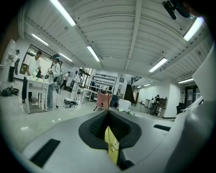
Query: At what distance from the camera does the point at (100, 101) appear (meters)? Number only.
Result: 2.036
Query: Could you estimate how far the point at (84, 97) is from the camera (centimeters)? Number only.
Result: 395.2
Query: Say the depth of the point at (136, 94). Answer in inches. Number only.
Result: 168.7
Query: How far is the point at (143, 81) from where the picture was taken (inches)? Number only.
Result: 173.5
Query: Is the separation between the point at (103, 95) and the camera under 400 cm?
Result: Yep
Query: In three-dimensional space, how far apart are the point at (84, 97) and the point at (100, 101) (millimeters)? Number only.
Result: 2501
